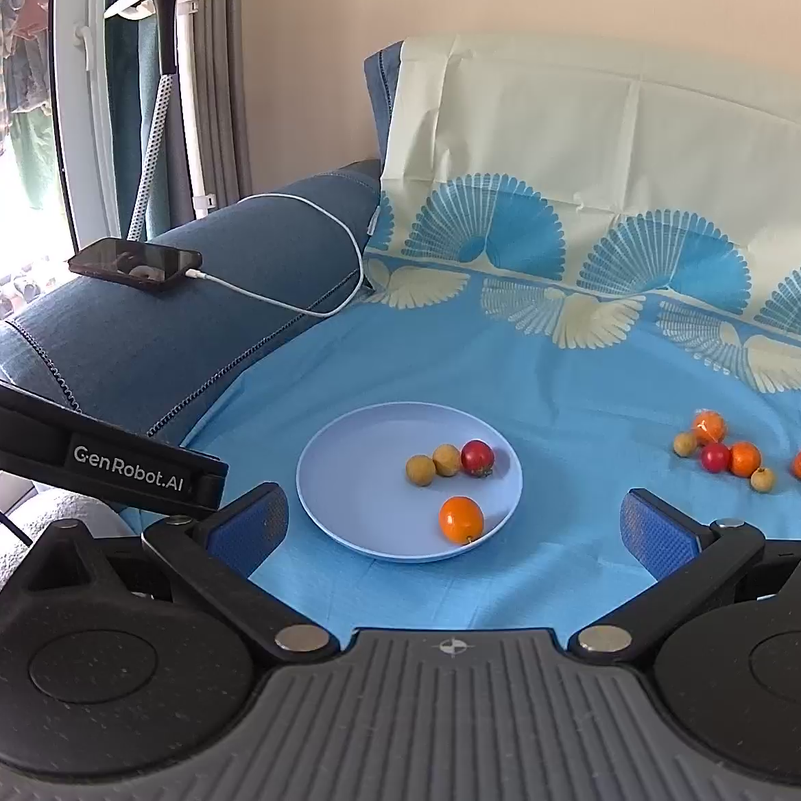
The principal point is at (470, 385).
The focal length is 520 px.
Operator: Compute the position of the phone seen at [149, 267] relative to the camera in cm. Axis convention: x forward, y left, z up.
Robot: (45.1, 31.2, 10.5)
